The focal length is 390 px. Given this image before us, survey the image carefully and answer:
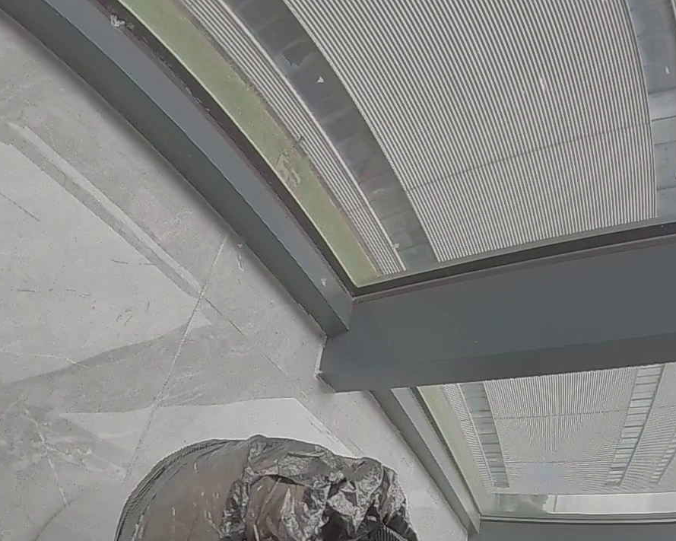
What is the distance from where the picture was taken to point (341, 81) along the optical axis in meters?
0.481

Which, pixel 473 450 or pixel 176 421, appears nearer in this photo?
pixel 176 421

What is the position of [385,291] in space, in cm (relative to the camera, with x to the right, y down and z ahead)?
(8.1, 3.5, 70.2)

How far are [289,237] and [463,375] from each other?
0.317 meters

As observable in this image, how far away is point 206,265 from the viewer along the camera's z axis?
0.476 meters

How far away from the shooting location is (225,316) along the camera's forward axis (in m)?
0.481

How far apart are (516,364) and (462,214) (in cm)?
21.7

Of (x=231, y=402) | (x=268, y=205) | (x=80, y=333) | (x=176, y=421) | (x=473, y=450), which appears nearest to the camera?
(x=80, y=333)

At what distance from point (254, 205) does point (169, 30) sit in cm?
24.2

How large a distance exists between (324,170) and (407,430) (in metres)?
0.636

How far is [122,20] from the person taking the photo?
40.2cm

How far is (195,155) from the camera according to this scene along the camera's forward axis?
462 millimetres

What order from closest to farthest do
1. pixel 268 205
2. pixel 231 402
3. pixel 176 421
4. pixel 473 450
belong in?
pixel 176 421, pixel 231 402, pixel 268 205, pixel 473 450

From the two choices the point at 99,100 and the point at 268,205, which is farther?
the point at 268,205

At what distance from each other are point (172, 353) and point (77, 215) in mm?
175

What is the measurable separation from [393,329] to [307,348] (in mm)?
138

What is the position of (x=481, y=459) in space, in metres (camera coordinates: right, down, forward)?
(0.495, 0.564, 1.212)

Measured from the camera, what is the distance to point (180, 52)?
0.453 m

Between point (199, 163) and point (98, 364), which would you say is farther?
point (199, 163)

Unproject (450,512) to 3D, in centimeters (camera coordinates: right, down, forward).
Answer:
(46.2, 82.2, 129.9)

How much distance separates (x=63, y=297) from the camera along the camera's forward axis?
29.4cm

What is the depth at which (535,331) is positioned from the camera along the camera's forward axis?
0.533 metres

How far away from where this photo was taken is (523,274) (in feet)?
1.961
